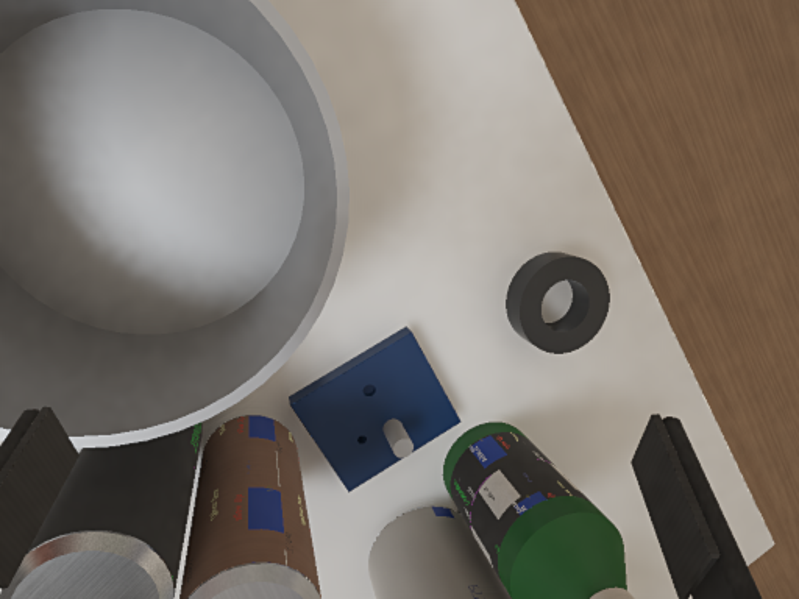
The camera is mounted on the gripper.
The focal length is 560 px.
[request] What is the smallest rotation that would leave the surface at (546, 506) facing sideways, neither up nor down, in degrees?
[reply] approximately 0 degrees
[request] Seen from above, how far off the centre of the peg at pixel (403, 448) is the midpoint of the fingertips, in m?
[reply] approximately 0.122m
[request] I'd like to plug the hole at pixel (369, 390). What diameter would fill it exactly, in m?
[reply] approximately 0.007m
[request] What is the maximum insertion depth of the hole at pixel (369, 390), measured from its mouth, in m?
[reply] approximately 0.004m
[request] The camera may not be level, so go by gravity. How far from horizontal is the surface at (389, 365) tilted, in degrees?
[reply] approximately 0 degrees
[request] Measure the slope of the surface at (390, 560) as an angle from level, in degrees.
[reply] approximately 90 degrees
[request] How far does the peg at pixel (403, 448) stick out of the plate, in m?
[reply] approximately 0.025m
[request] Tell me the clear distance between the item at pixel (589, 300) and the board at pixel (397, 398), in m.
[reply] approximately 0.058m
